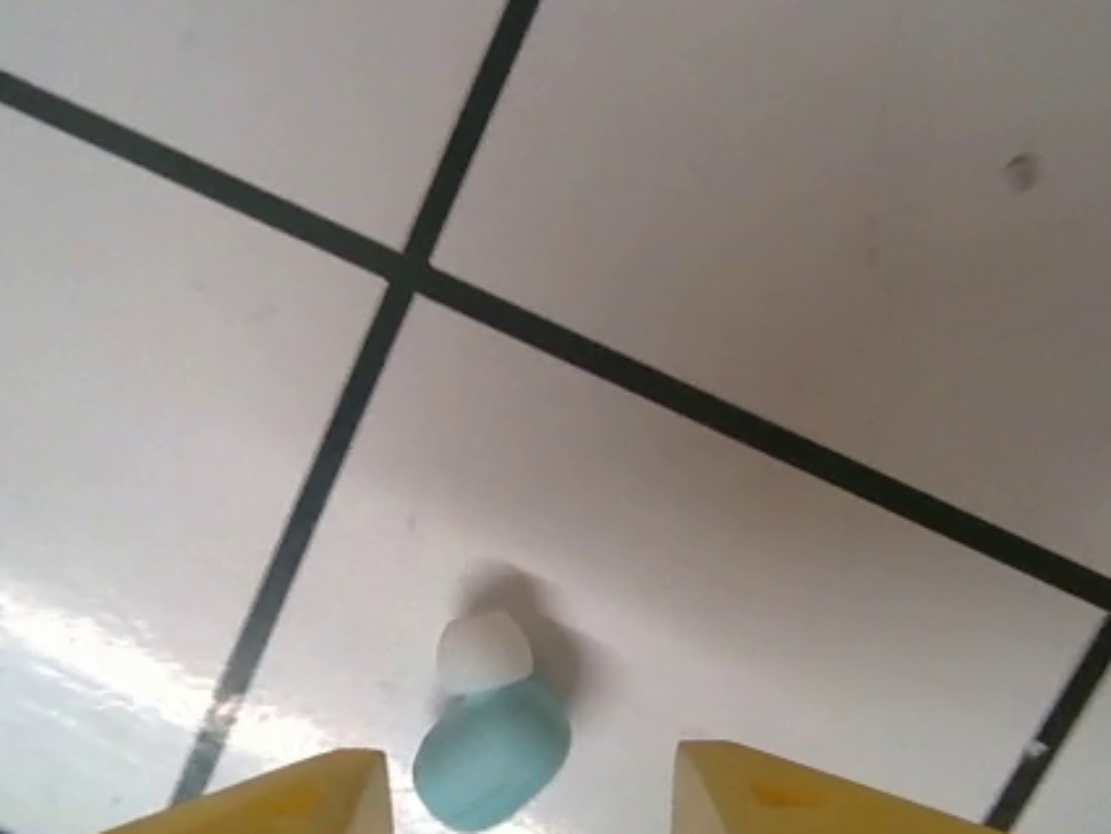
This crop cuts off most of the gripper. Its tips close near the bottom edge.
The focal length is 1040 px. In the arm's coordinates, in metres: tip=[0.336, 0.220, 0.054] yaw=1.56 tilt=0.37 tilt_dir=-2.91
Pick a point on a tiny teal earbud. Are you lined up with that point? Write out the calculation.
Tiny teal earbud: pixel (492, 746)
Going straight down, the gripper lands at: (559, 644)
Offset right in the image: about -0.008 m
Offset up in the image: about -0.009 m
Image right, in the arm's axes = (cos(yaw), sin(yaw)) = (cos(1.56), sin(1.56)) = (0.011, 1.000)
Image up, in the arm's axes = (-sin(yaw), cos(yaw)) = (-1.000, 0.011)
Move = offset right * image right + offset up * image up = -0.008 * (0.011, 1.000) + (-0.009) * (-1.000, 0.011) = (0.009, -0.008) m
Goal = tip + move = (0.336, 0.220) + (0.009, -0.008) = (0.345, 0.212) m
Length of the move = sqrt(0.009^2 + (-0.008)^2) = 0.012 m
Lined up (within 0.02 m)? 0.012 < 0.02, so yes
